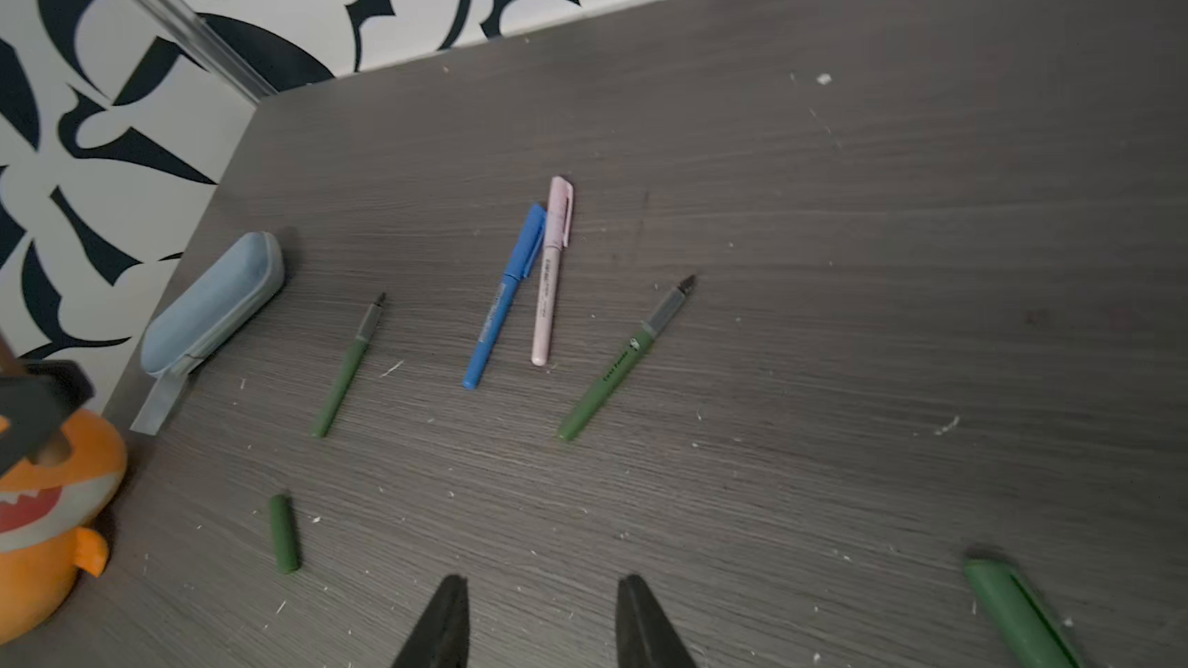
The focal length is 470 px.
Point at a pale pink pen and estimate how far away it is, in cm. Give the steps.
Location: (562, 192)
Opposite edges: (543, 365), (563, 178)
Size in pixels = √((563 − 543)² + (365 − 178)²) = 188 px
Actual size ≈ 13.8 cm
Distance = focal length × actual size ÷ size in pixels = 470 × 13.8 ÷ 188 = 34.5 cm
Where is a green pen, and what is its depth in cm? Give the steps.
Location: (655, 322)
Opposite edges: (562, 439), (693, 275)
Size in pixels = √((693 − 562)² + (439 − 275)²) = 210 px
Actual size ≈ 12.3 cm
Distance = focal length × actual size ÷ size in pixels = 470 × 12.3 ÷ 210 = 27.5 cm
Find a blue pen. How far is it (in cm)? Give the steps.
Location: (529, 239)
Opposite edges: (469, 388), (543, 208)
Size in pixels = √((543 − 469)² + (388 − 208)²) = 195 px
Actual size ≈ 13.7 cm
Distance = focal length × actual size ÷ size in pixels = 470 × 13.7 ÷ 195 = 33.0 cm
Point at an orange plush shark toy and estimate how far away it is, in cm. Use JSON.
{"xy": [33, 546], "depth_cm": 41.8}
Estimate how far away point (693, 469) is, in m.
0.251
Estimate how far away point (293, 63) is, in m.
0.653
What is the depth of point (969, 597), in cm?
18.8
